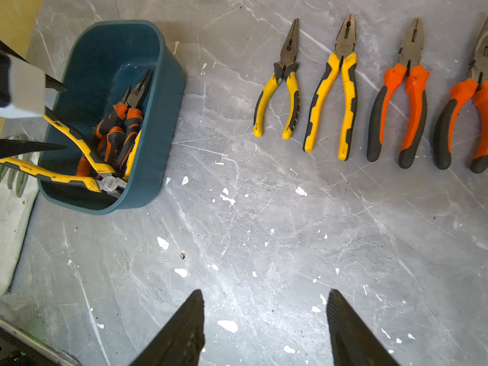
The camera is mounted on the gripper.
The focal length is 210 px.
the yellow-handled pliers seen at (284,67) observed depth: 11 inches.
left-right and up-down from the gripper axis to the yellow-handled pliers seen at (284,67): 1 inch right, then 4 inches up.
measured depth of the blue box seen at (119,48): 13 inches.
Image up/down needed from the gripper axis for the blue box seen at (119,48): Up.
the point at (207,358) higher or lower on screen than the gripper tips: Lower.
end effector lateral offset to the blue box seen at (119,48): 9 inches left.
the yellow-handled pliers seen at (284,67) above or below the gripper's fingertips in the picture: Above.
